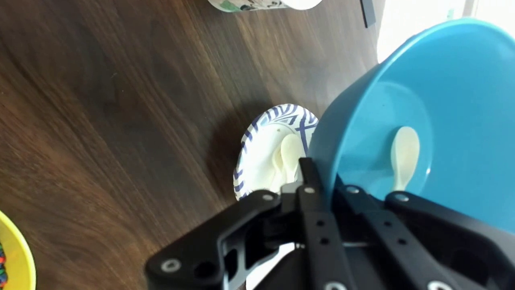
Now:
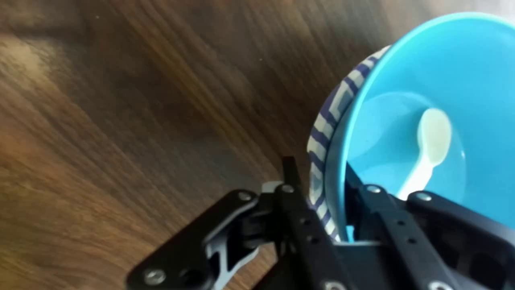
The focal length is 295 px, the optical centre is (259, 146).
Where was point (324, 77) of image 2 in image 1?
[239, 129]
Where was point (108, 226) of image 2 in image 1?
[103, 215]
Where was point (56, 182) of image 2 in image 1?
[78, 184]
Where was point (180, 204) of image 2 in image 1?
[150, 202]
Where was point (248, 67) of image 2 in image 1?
[198, 121]
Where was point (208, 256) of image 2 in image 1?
on the gripper
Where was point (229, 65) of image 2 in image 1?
[188, 120]
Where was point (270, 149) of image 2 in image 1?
[207, 169]
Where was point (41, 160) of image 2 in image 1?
[72, 169]
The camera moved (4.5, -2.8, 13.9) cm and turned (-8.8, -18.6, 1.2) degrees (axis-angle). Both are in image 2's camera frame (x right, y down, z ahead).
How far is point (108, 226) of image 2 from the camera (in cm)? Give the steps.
In image 1: (103, 215)
Lens distortion: small
With the camera's turn undone = (103, 215) rotated by (8.8, 18.6, -1.2) degrees = (214, 165)
Disparity in x = 214 − 108 = 106 px
Pixels from centre = 214 − 259 = -45 px
Depth = (focal length × move right − pixels from centre × move ahead) ÷ disparity = (295 × 4.5 − (-45) × 13.9) ÷ 106 = (1327.5 − (-625.5)) ÷ 106 = 1953 ÷ 106 = 18.4 cm
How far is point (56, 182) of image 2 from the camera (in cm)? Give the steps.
In image 1: (78, 184)
Lens distortion: small
With the camera's turn undone = (78, 184) rotated by (8.8, 18.6, -1.2) degrees = (192, 139)
Disparity in x = 192 − 56 = 136 px
Pixels from centre = 192 − 259 = -67 px
Depth = (focal length × move right − pixels from centre × move ahead) ÷ disparity = (295 × 4.5 − (-67) × 13.9) ÷ 136 = (1327.5 − (-931.3)) ÷ 136 = 2258.8 ÷ 136 = 16.6 cm
